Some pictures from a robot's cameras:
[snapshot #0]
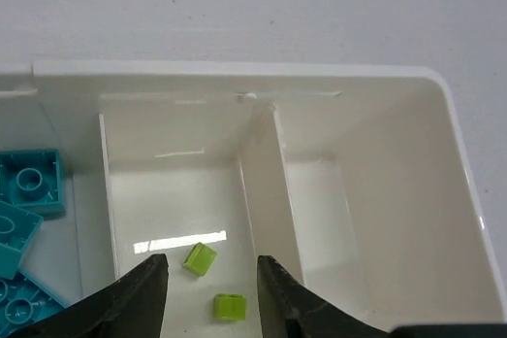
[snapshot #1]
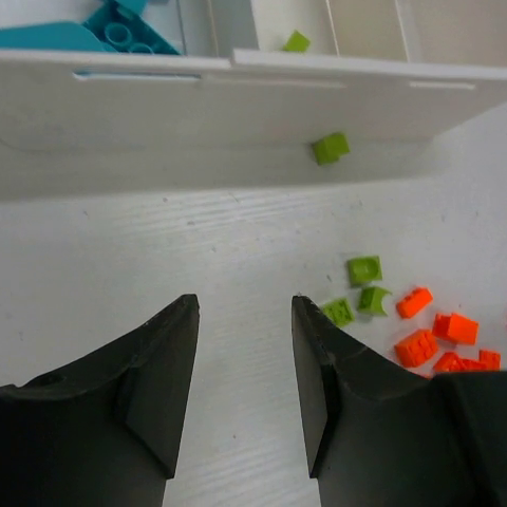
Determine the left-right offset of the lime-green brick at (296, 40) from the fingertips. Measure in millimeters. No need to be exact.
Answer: 25 millimetres to the right
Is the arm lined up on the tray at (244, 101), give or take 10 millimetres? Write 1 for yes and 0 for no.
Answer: 0
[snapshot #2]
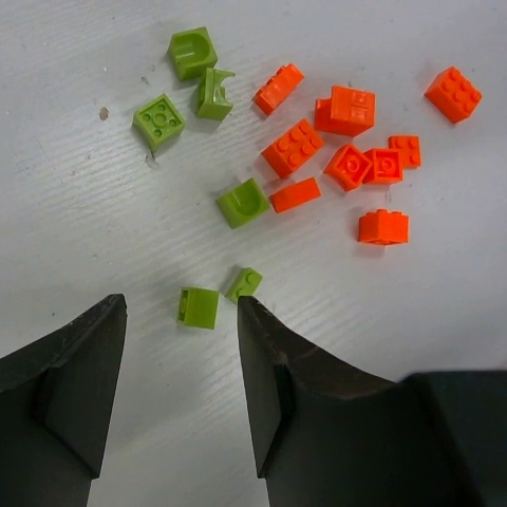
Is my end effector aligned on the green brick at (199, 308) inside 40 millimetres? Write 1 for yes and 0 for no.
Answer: 1
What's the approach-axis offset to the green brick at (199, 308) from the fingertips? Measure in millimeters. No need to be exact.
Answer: about 9 millimetres
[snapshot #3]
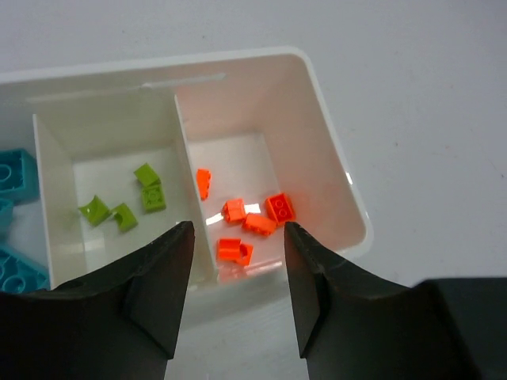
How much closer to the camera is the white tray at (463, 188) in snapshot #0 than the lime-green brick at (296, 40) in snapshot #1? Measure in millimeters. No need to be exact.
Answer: 71 millimetres
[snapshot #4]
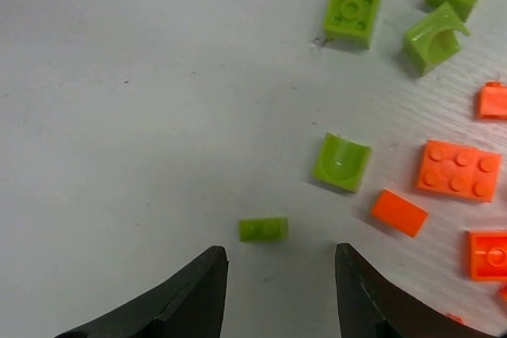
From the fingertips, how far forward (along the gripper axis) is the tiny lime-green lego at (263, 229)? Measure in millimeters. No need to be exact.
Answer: about 9 millimetres
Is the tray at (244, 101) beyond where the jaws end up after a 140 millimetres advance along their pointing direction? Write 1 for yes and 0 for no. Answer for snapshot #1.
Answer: 0
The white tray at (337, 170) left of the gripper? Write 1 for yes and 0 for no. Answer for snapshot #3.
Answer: 0
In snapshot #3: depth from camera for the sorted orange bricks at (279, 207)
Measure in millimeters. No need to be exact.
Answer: about 254 millimetres
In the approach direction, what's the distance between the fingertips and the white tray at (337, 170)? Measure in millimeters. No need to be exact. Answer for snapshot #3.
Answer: about 50 millimetres
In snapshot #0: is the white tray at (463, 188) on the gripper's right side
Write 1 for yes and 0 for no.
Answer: 1
